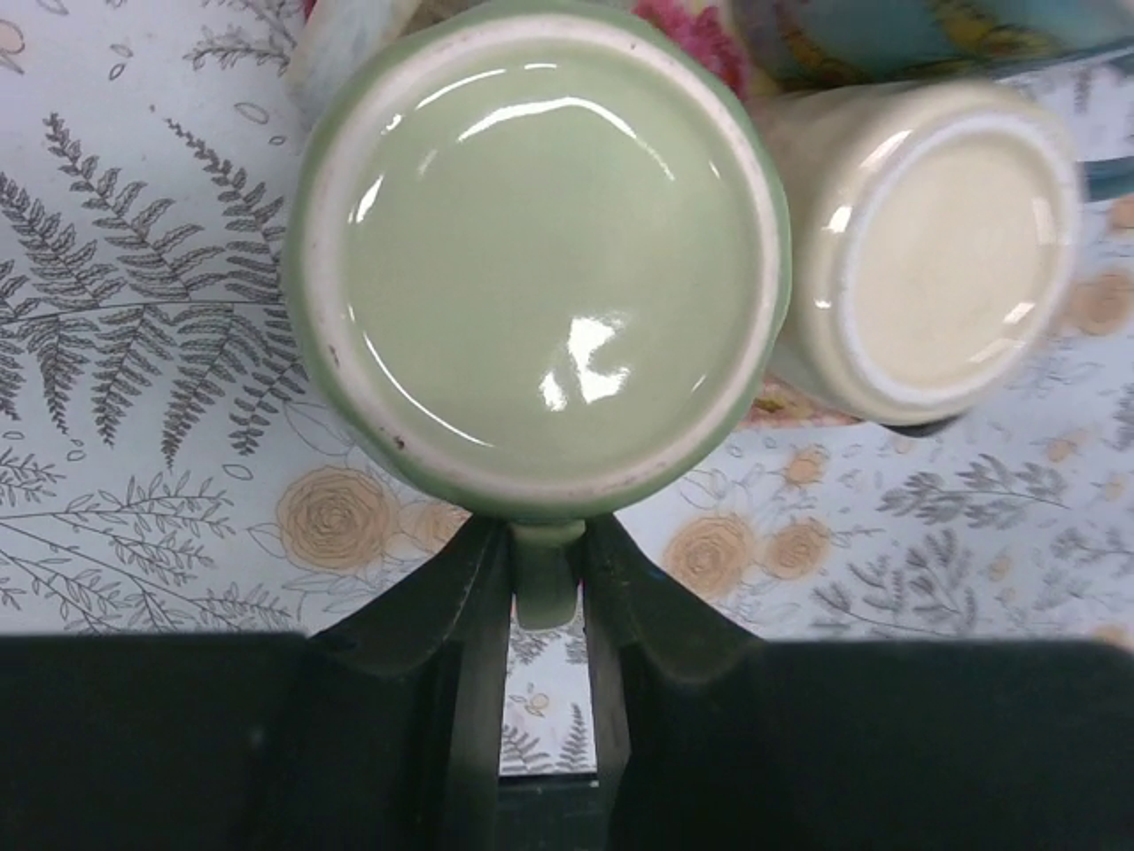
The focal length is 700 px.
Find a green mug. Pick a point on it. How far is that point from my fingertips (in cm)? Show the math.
Where the fingertips would meet: at (546, 516), depth ≈ 14.9 cm
Green mug: at (541, 249), depth ≈ 10.2 cm
Forward = object depth - fingertip depth = 10.2 - 14.9 = -4.7 cm
Right of the fingertips ≈ 0.0 cm
Down from the fingertips ≈ -4.5 cm
Total distance = sqrt(forward^2 + right^2 + down^2) = sqrt((-4.7)^2 + 0.0^2 + (-4.5)^2) = 6.5 cm
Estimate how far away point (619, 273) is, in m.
0.105
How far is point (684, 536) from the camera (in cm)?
28.0
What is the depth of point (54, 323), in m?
0.198
